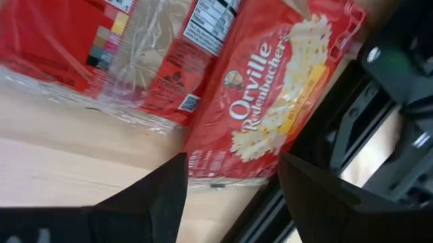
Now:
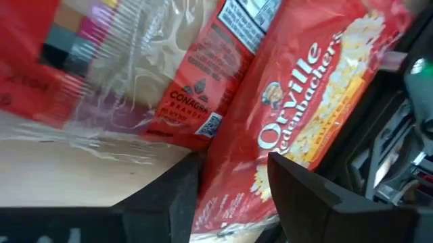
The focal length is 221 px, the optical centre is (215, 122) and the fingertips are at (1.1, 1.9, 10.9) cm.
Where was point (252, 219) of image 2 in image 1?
[237, 175]
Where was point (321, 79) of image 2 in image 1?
[278, 68]
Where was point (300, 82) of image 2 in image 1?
[258, 70]
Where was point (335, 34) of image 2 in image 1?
[281, 35]
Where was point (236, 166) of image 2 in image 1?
[215, 130]
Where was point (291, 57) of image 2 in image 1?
[245, 54]
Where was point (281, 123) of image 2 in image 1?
[248, 101]
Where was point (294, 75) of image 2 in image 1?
[251, 66]
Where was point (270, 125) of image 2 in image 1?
[237, 102]
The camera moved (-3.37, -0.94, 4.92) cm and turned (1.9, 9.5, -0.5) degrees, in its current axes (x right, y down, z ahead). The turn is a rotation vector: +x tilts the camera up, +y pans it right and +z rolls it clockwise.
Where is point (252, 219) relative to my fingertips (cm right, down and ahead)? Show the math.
Same point in image 1: (237, 175)
Lens distortion: small
Corrected for the turn = (237, 175) rotated by (-1.9, -9.5, 0.5) degrees = (200, 183)
Disparity in x = 200 − 252 = -52 px
Pixels from centre = 200 − 215 = -15 px
Depth = (focal length × move right − pixels from centre × move ahead) / disparity = (221 × (-3.37) − (-15) × 4.92) / (-52) = (-744.77 − (-73.8)) / (-52) = -670.97 / (-52) = 12.9 cm
Right of the camera = (x − centre x) × depth / focal length = (252 − 215) × 12.9 / 221 = 2.2 cm
Down from the camera = (y − centre y) × depth / focal length = (219 − 122) × 12.9 / 221 = 5.7 cm
Offset = (right, down, depth) − fingertips = (2.2, 5.7, 12.9) − (1.1, 1.9, 10.9) = (1.1, 3.8, 2.0) cm
Would closing now pinch that exact spot? no
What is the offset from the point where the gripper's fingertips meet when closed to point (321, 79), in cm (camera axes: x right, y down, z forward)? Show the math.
Same point in image 1: (278, 68)
Lens distortion: small
Corrected for the turn = (278, 68) rotated by (-1.9, -9.5, 0.5) degrees = (240, 78)
Disparity in x = 240 − 321 = -81 px
Pixels from centre = 240 − 215 = 25 px
Depth = (focal length × move right − pixels from centre × move ahead) / disparity = (221 × (-3.37) − 25 × 4.92) / (-81) = (-744.77 − 123) / (-81) = -867.77 / (-81) = 10.7 cm
Right of the camera = (x − centre x) × depth / focal length = (321 − 215) × 10.7 / 221 = 5.1 cm
Down from the camera = (y − centre y) × depth / focal length = (79 − 122) × 10.7 / 221 = -2.1 cm
Offset = (right, down, depth) − fingertips = (5.1, -2.1, 10.7) − (1.1, 1.9, 10.9) = (4.0, -4.0, -0.2) cm
Would closing now pinch that exact spot? no
